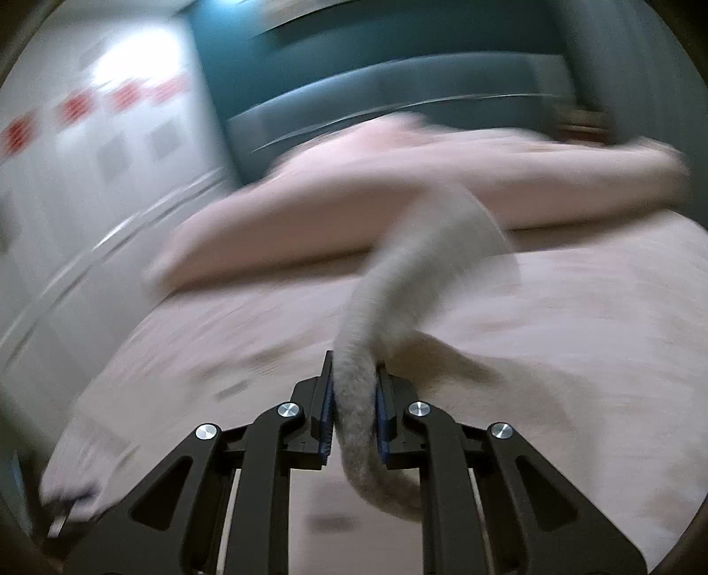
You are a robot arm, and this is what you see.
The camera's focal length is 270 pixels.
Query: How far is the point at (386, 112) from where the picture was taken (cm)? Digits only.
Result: 124.9
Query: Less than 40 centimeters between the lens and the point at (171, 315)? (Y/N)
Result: N
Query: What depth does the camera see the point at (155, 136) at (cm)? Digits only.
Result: 110.1
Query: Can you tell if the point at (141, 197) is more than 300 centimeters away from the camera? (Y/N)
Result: N
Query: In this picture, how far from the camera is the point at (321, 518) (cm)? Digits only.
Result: 18.1
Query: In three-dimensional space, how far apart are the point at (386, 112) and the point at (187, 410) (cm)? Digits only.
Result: 154.0
